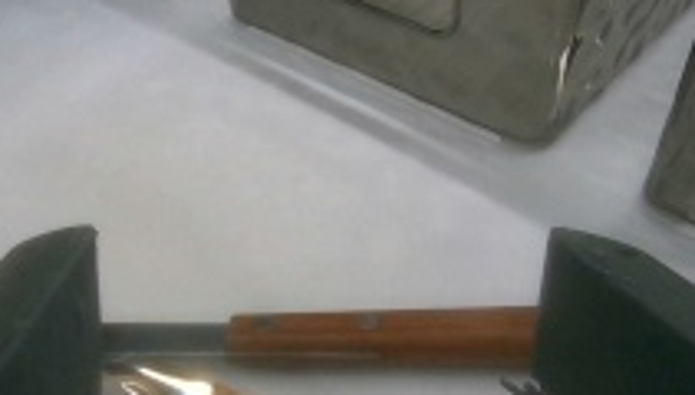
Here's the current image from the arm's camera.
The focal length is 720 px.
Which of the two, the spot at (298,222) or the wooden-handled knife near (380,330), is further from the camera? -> The spot at (298,222) lies farther out.
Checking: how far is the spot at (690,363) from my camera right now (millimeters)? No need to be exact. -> Maybe 77 millimeters.
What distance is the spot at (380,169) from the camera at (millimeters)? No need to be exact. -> It's roughly 241 millimeters from the lens.
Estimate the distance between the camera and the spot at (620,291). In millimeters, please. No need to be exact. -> 88 millimeters or so.
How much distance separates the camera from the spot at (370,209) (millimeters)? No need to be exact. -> Depth: 228 millimeters.
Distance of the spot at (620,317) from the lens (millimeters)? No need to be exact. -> Its depth is about 88 millimeters.
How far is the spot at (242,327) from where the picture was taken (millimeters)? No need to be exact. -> Approximately 184 millimeters.
